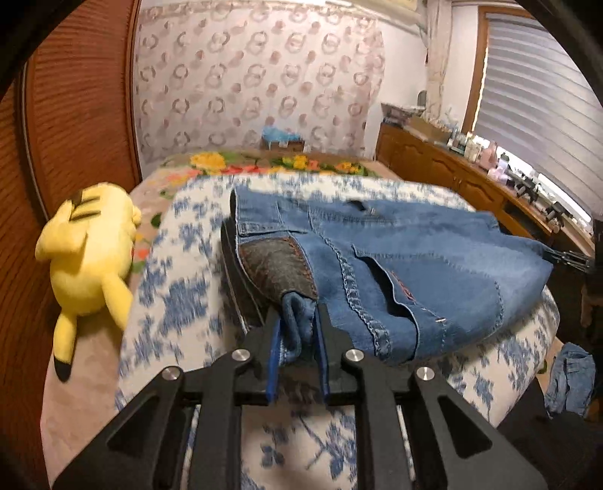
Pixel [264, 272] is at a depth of 13 cm.
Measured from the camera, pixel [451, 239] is 28 cm away.
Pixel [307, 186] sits 42 cm from the camera.
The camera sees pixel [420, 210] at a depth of 31 cm.
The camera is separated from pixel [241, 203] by 21 cm.
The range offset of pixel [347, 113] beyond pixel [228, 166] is 76 cm.
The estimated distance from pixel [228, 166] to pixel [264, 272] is 118 cm.
